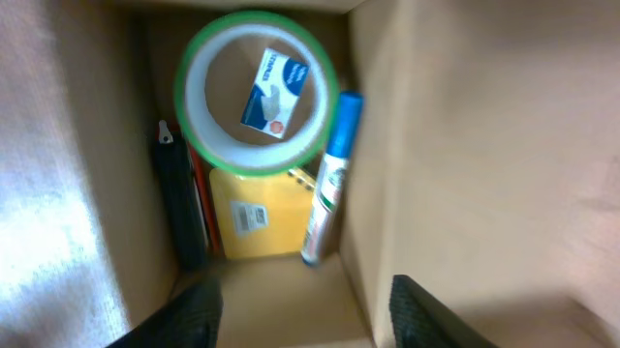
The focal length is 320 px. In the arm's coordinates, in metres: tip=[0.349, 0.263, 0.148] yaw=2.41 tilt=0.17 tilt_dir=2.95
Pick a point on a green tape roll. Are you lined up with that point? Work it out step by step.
Green tape roll: pixel (244, 159)
Where the gripper would land: (283, 174)
Error right in the image ~ -0.023 m
Error up in the image ~ 0.008 m
Image right, in the arm's axes = (cos(yaw), sin(yaw)) = (cos(2.41), sin(2.41)) = (-0.744, 0.668)
Image up, in the arm's axes = (-sin(yaw), cos(yaw)) = (-0.668, -0.744)
Move = error right * image right + error up * image up = -0.023 * (-0.744, 0.668) + 0.008 * (-0.668, -0.744) = (0.012, -0.021) m
Target = tip + move = (0.349, 0.263) + (0.012, -0.021) = (0.361, 0.242) m
Distance to move = sqrt(0.012**2 + (-0.021)**2) = 0.024 m
Lined up (within 0.02 m)? 0.024 >= 0.02, so no
